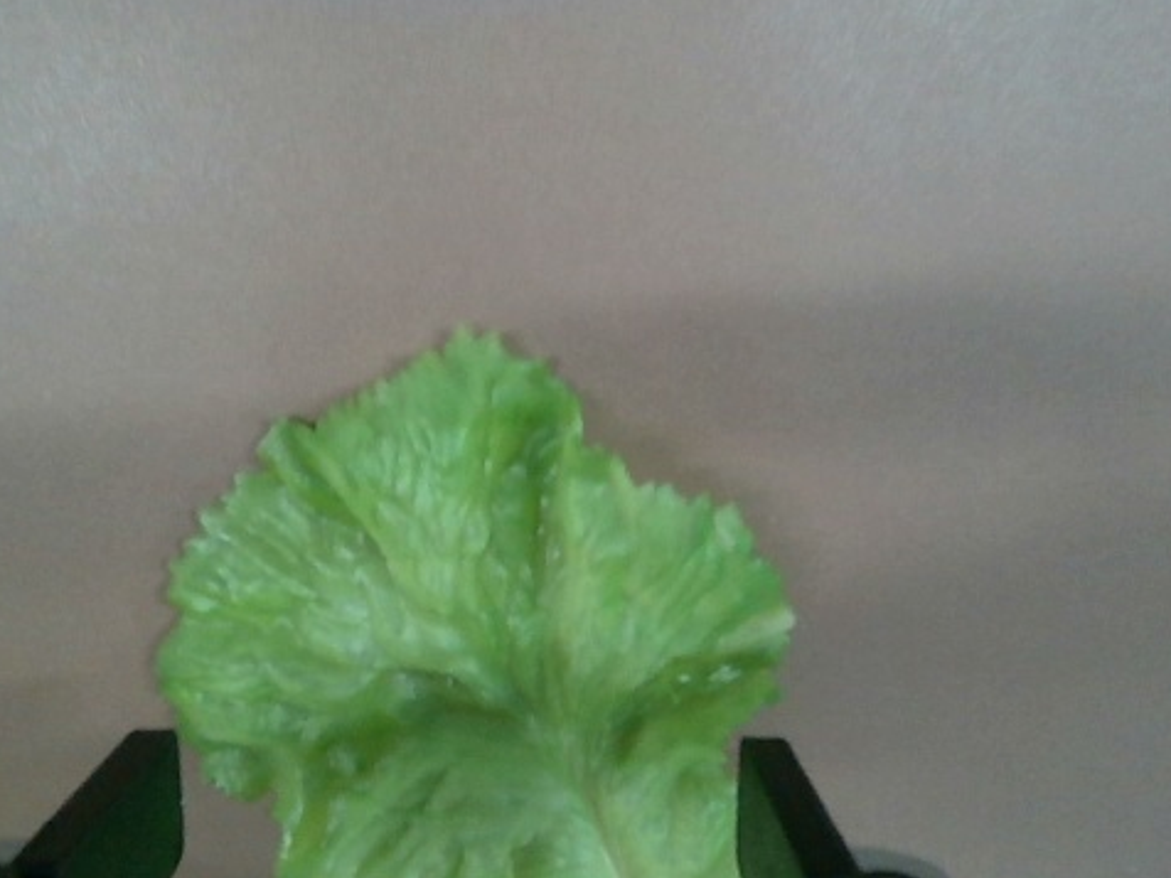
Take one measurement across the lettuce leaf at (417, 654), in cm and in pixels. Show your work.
Real size ≈ 12.4 cm
Edges: (174, 629), (775, 693)
Size in pixels = √((775 − 174)² + (693 − 629)²) = 604 px
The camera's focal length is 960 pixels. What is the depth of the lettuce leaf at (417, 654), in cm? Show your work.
Distance = focal length × real size / size in pixels = 960 × 12.4 / 604 = 19.7 cm
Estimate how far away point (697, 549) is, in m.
0.18
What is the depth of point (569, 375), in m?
0.19
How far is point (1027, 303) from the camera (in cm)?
19.3
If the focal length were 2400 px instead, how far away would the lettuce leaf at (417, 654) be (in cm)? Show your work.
Distance = focal length × real size / size in pixels = 2400 × 12.4 / 604 = 49.3 cm
